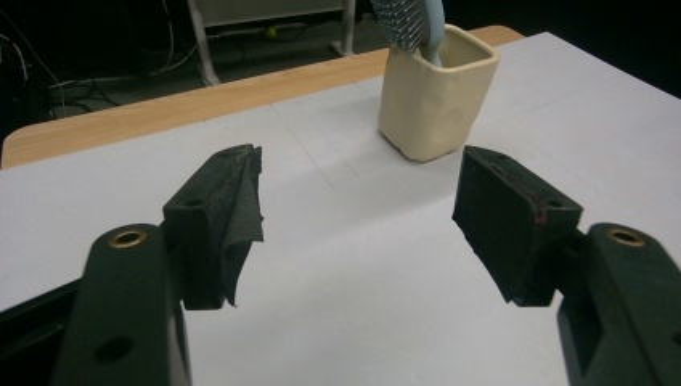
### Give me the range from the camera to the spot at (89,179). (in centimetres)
Estimated at 32.3 centimetres.

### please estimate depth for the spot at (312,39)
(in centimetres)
203.2 centimetres.

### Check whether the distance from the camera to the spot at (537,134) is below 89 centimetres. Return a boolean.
True

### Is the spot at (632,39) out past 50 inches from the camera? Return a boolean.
False

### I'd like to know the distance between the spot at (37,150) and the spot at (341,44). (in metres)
approx 1.760 metres

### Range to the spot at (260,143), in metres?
I'd say 0.372 metres.

